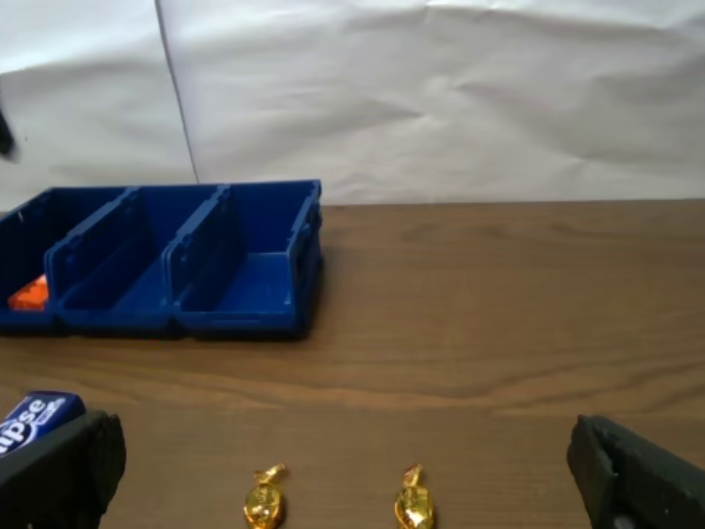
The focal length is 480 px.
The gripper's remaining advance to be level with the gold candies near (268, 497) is 3.9 inches.
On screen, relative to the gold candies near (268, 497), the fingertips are higher.
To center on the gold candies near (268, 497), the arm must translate left.
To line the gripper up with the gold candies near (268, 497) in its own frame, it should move 1.9 inches to the left and 6.4 inches down.
